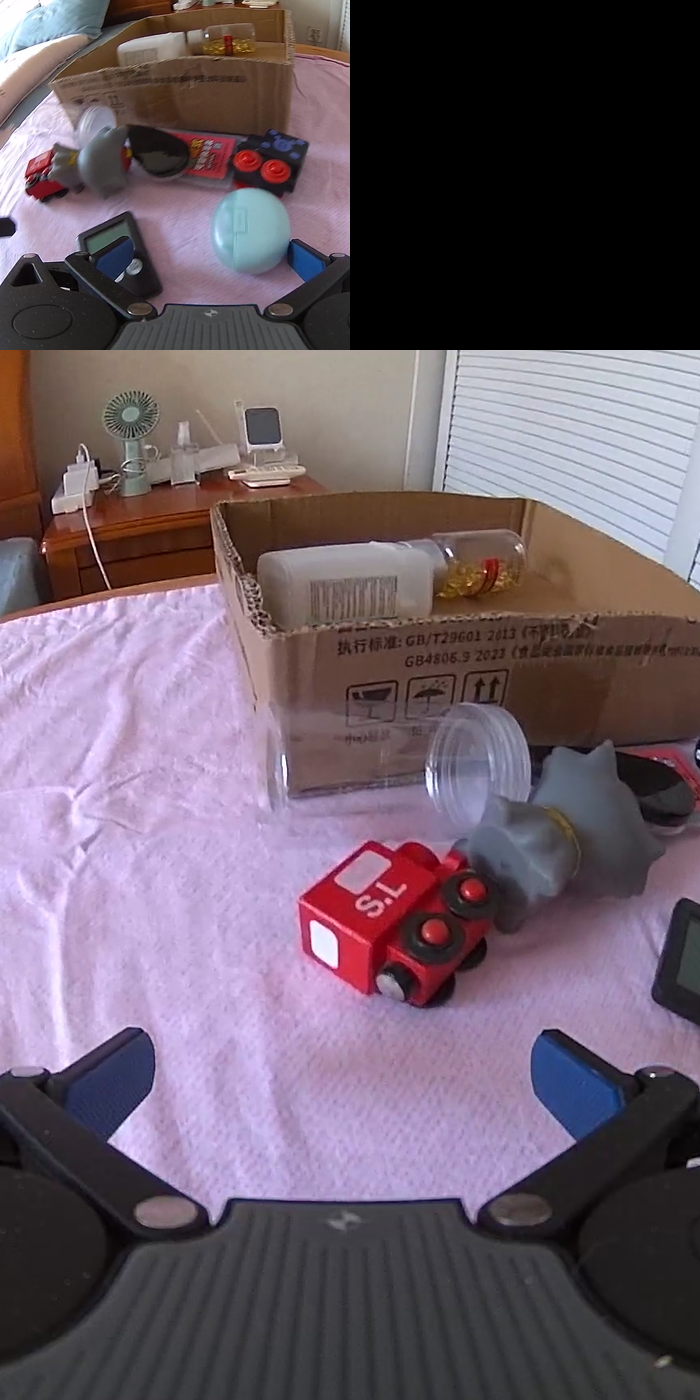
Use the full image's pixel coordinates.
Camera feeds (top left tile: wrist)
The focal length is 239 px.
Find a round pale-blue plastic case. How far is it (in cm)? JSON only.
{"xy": [250, 230], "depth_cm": 13.7}
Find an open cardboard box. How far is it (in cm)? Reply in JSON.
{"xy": [186, 92], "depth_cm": 19.0}
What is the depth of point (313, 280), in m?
0.070
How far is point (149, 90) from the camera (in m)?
0.195
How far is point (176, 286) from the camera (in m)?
0.145
